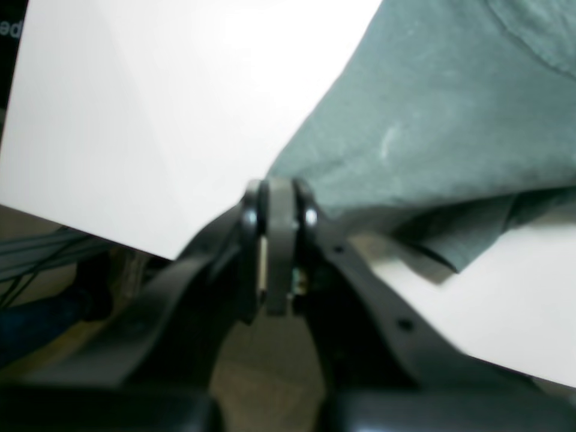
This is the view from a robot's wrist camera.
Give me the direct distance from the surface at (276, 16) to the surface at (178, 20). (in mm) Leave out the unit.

66

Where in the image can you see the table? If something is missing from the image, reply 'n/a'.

(150, 120)

